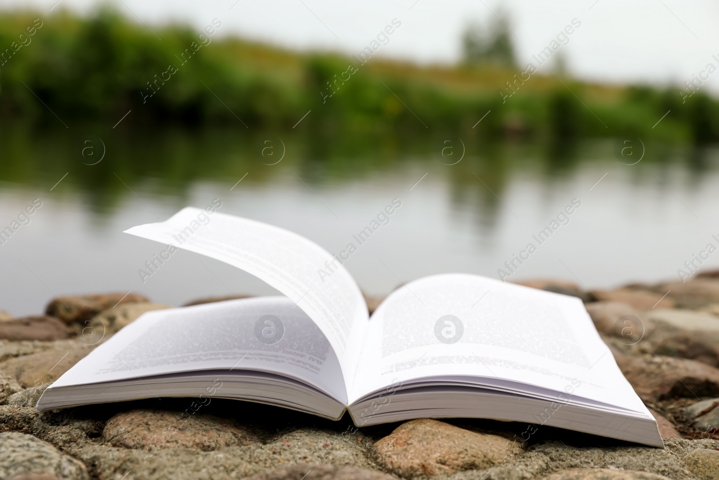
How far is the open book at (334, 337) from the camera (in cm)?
57.6
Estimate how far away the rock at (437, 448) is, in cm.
55.9
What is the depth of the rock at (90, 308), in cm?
77.7
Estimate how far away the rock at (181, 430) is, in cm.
56.4
